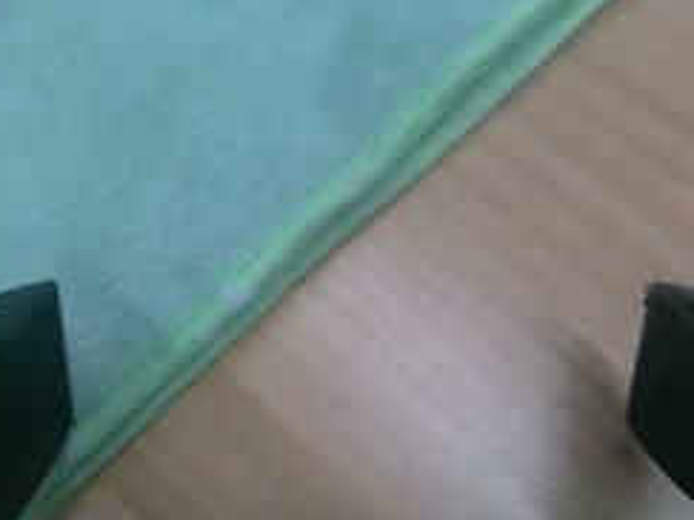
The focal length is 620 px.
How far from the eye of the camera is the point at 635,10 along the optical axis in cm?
14.3

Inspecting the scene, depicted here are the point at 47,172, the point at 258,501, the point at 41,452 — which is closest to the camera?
the point at 41,452

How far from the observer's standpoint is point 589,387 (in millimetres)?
107

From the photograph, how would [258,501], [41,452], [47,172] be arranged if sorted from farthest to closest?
1. [47,172]
2. [258,501]
3. [41,452]

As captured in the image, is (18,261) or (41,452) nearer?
(41,452)

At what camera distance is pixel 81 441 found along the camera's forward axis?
0.318 feet

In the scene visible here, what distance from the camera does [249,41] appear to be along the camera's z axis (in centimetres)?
12.8

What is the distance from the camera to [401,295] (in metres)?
0.113

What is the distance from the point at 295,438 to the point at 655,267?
0.234 feet

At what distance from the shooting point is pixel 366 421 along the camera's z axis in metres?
0.103

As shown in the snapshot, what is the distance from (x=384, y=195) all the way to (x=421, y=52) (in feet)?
0.104

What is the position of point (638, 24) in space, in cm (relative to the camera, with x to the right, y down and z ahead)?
(6.3, -5.1, 14.2)

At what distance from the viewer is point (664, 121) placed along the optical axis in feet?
0.429

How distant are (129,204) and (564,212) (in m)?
0.082

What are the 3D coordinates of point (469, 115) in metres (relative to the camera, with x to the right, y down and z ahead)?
(0.024, -0.029, 0.129)

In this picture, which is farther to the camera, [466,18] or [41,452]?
[466,18]

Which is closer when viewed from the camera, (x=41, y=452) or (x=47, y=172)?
(x=41, y=452)

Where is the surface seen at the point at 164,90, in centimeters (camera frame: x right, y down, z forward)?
(-3.7, -3.4, 12.4)

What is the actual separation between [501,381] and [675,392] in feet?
0.099

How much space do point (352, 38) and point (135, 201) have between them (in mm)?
55

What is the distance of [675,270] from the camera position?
117mm

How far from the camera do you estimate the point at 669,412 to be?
0.269ft
